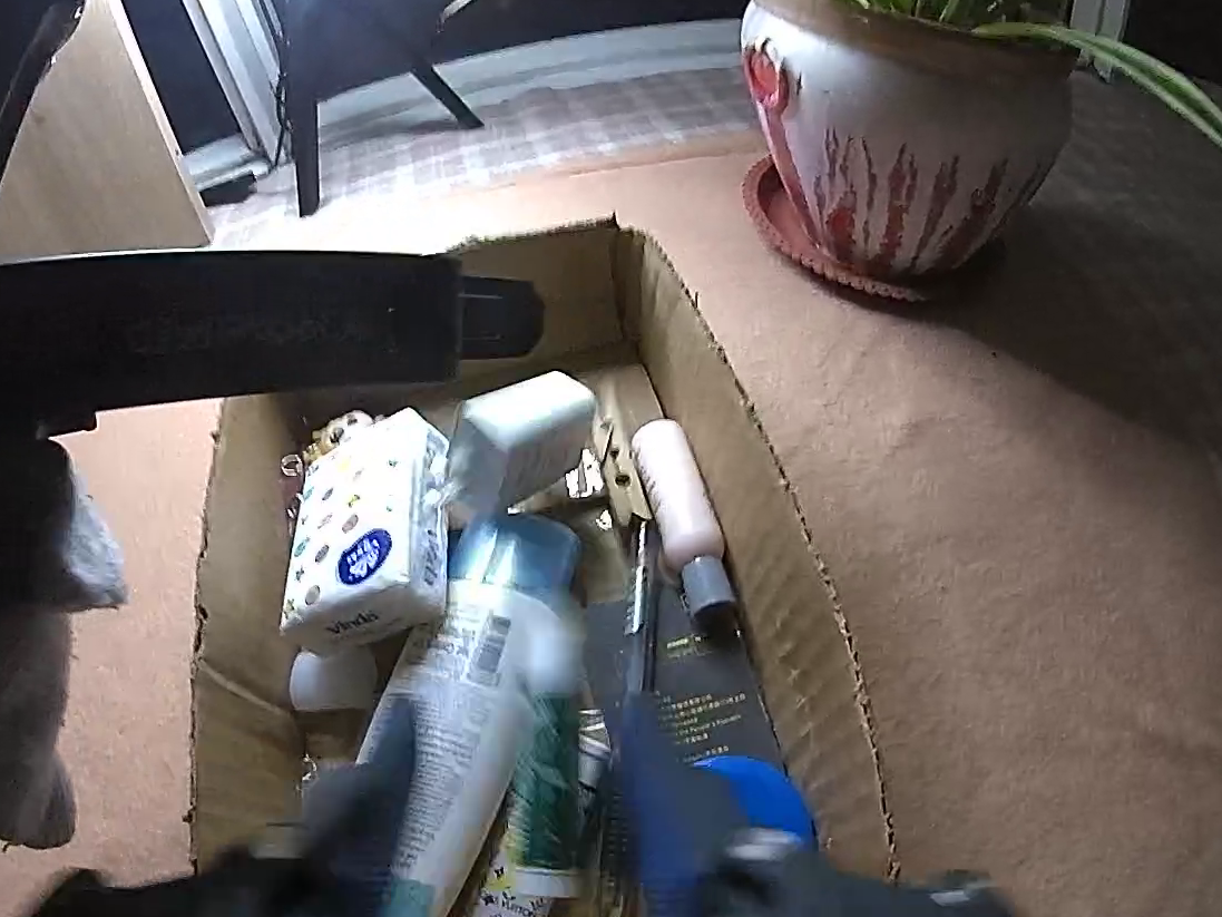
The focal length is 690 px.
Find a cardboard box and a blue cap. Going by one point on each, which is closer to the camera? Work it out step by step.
Cardboard box: pixel (624, 324), depth ≈ 28.8 cm
Blue cap: pixel (506, 550), depth ≈ 22.2 cm
Comparison: 22.2 < 28.8
Closer to the camera: blue cap
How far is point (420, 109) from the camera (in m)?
0.493
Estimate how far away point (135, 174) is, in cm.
38.7
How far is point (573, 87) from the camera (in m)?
0.469
